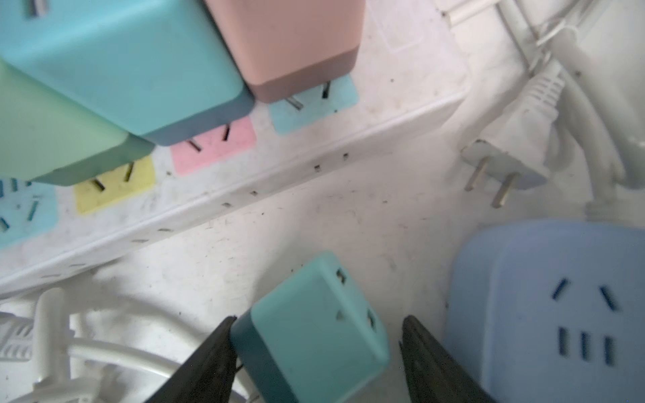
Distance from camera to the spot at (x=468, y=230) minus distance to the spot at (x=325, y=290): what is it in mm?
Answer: 28 mm
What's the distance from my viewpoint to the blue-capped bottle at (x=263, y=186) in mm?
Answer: I don't see the blue-capped bottle anywhere in the frame.
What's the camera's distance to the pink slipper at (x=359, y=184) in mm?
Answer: I can't spot any pink slipper.
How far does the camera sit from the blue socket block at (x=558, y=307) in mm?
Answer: 70 mm
